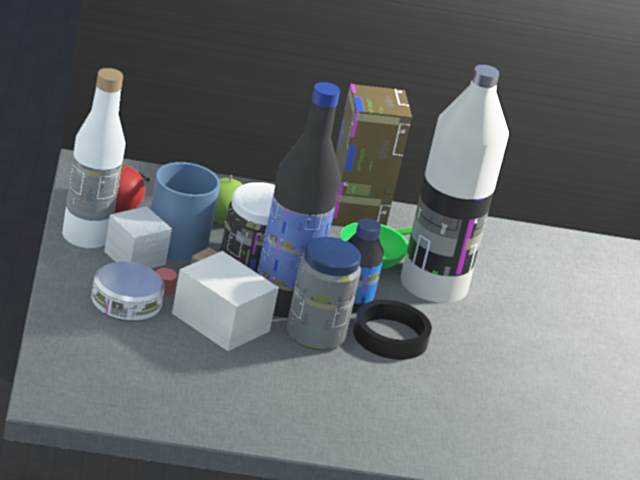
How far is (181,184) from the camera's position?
2.853 meters

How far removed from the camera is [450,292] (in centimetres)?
284.5

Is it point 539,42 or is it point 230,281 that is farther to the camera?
point 539,42

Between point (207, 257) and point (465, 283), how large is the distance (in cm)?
33.4

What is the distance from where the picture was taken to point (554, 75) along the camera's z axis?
10.917ft

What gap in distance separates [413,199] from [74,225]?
78.5cm

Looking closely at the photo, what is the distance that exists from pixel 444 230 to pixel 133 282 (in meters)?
0.396

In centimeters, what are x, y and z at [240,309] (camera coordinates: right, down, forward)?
(-9.4, 8.2, 264.8)

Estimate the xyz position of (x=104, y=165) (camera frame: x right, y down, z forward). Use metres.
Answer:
(-0.263, -0.091, 2.747)

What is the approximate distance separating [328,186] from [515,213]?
2.746 feet

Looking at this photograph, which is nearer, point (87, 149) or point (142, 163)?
point (87, 149)

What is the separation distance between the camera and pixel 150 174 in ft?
9.804

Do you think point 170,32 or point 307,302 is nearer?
point 307,302

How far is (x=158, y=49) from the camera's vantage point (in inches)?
130.15

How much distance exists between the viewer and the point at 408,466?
100.17 inches

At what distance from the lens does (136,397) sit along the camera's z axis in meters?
2.561

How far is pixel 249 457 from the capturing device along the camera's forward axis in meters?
2.510
